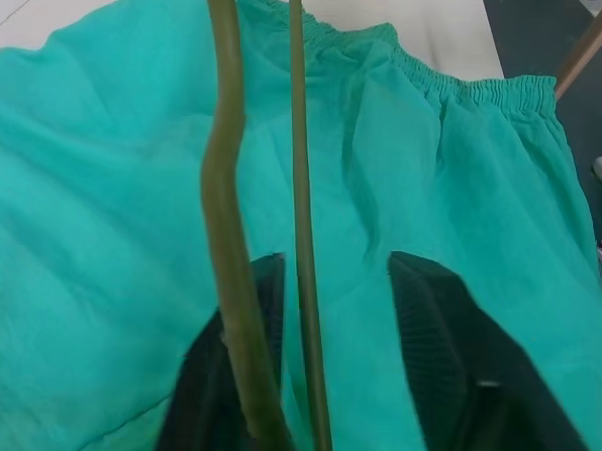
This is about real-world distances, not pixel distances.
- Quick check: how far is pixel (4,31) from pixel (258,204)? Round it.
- 24 cm
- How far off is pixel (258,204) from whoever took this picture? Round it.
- 19 cm
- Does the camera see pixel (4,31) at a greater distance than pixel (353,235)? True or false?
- True
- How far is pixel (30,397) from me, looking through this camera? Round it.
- 14 cm
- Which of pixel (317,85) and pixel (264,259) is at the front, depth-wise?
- Pixel (264,259)
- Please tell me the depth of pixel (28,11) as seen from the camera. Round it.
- 30 cm
